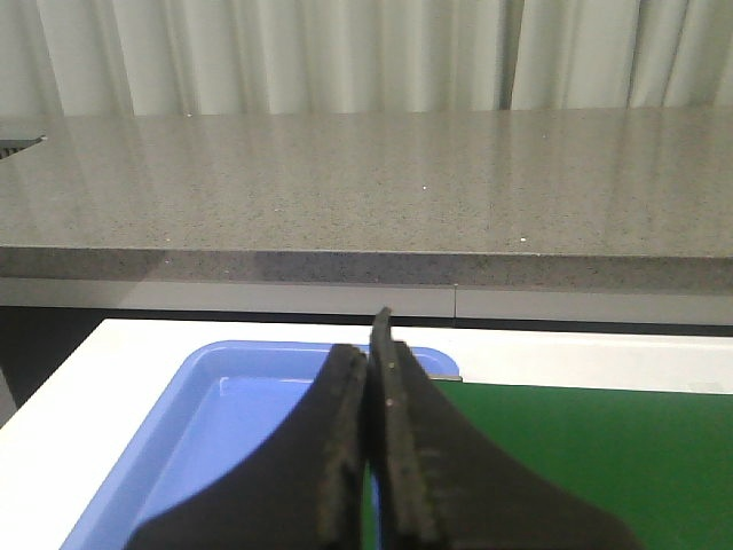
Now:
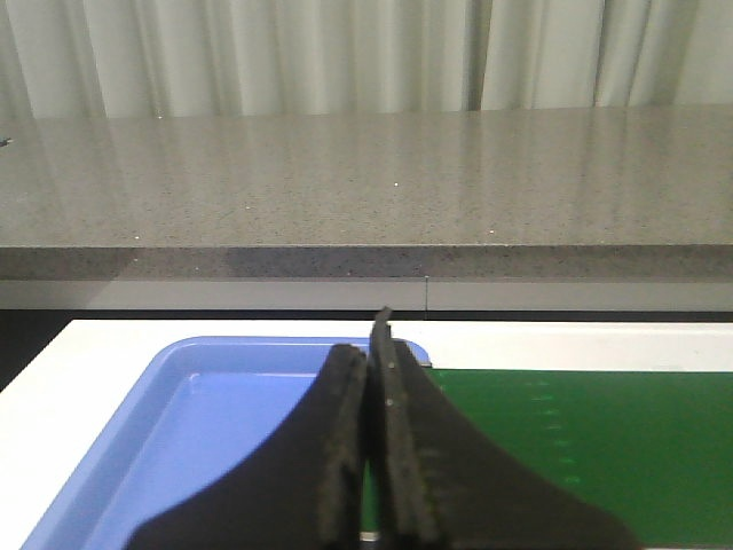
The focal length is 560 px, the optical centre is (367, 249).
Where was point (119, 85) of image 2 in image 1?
[149, 82]
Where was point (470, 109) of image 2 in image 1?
[500, 108]
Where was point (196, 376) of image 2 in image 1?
[225, 380]
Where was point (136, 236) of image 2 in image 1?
[167, 238]
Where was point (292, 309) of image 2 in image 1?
[320, 314]
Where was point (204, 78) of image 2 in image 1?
[232, 76]
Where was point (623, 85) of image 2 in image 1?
[659, 85]
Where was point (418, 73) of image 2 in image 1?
[447, 72]
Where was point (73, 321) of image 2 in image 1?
[106, 320]
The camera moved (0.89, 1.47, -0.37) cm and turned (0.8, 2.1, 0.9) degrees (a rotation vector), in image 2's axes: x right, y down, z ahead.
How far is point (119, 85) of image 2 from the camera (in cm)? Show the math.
In image 1: (149, 82)
Lens distortion: small
Without the rotation = (149, 82) rotated by (-0.8, -2.1, -0.9) degrees = (123, 92)
Disparity in y = 92 − 85 = 7 px, too small to triangulate
Depth ≈ 113.1 cm
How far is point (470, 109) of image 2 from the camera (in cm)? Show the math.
In image 1: (500, 108)
Lens distortion: small
Without the rotation = (500, 108) rotated by (-0.8, -2.1, -0.9) degrees = (476, 115)
Disparity in x = 476 − 470 = 6 px, too small to triangulate
Depth ≈ 111.5 cm
